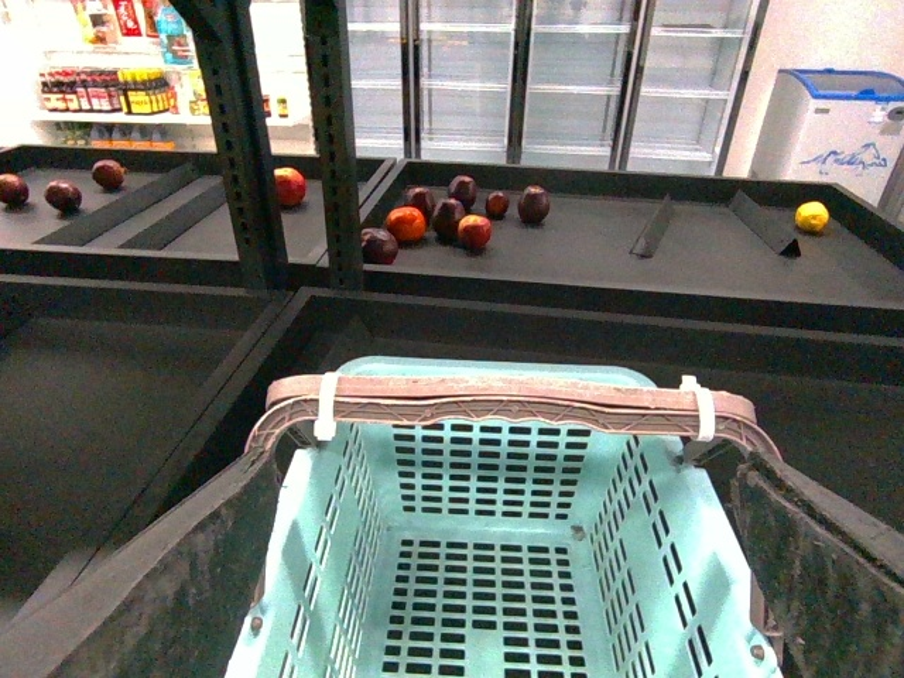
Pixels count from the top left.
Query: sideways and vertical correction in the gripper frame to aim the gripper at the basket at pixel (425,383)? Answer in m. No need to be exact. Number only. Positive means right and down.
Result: -0.02, 0.10
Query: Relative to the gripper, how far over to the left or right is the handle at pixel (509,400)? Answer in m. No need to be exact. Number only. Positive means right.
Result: 0.02
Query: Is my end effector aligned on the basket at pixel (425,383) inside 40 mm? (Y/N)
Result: N
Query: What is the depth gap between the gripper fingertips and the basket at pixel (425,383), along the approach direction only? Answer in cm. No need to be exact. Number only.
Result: 17
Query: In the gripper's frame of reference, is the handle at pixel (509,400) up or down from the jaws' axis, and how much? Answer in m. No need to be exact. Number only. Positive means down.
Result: 0.10
